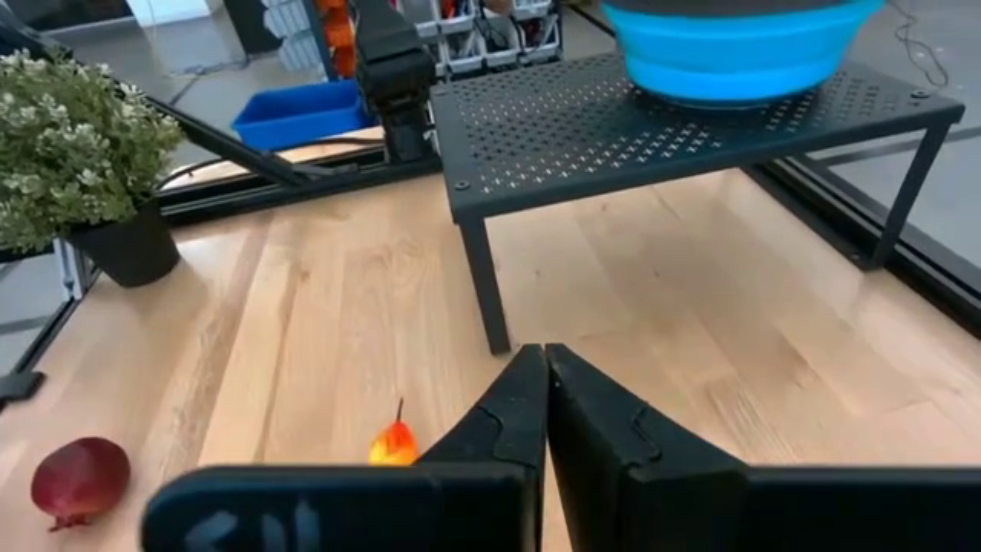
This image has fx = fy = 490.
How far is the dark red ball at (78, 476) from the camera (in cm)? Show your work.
Actual size ≈ 5.0 cm
Endpoints: (61, 447), (101, 516)
Size in pixels = sqrt((101 - 61)^2 + (516 - 447)^2) = 80 px
Depth = focal length * actual size / size in pixels = 490 * 5.0 / 80 = 30.6 cm
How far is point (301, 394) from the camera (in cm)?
37.0
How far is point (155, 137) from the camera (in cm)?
45.2
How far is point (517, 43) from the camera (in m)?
2.081
